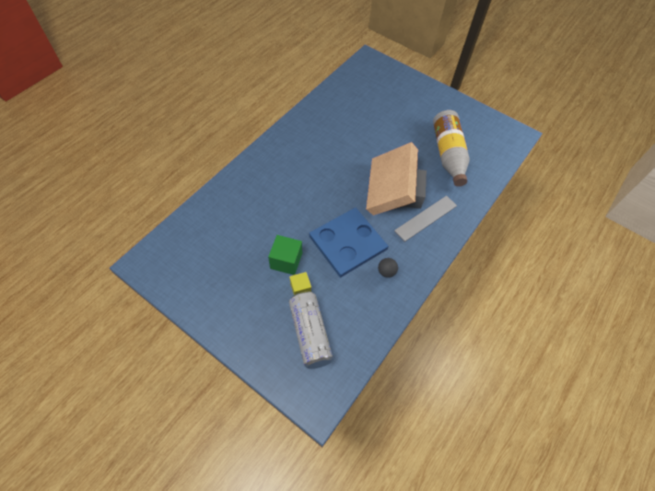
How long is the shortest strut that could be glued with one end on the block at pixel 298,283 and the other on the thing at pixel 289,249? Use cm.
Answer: 1.5
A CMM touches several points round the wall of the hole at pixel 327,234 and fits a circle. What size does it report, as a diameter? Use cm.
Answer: 3.3
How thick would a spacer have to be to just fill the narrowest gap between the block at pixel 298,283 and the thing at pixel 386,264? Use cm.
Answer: 14.2
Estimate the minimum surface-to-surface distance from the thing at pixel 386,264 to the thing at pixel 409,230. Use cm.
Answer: 6.5
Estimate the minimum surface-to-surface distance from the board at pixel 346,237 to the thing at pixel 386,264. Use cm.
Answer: 2.1
